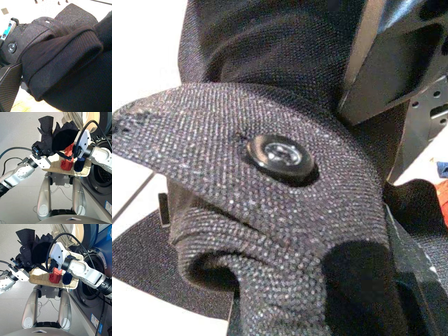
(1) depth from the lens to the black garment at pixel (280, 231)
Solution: 0.059 meters
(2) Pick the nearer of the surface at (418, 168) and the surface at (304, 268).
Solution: The surface at (304, 268)
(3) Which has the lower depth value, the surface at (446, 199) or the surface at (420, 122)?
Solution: The surface at (446, 199)
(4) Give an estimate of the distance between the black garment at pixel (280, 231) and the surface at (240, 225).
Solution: 0.010 meters
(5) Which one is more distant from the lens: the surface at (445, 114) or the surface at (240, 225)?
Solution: The surface at (445, 114)
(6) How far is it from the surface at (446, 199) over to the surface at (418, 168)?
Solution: 0.053 meters
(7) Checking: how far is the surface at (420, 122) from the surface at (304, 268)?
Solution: 0.412 meters
